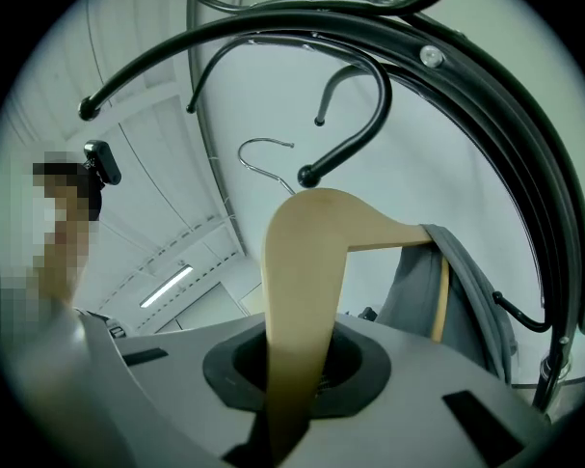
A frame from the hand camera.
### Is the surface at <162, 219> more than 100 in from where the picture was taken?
no

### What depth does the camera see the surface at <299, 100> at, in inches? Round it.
15 in

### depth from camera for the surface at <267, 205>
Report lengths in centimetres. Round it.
107 cm

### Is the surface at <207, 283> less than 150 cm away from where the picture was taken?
no

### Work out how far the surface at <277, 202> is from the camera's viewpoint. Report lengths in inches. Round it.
36 in

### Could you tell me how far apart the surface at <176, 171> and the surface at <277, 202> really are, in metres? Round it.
1.29 m

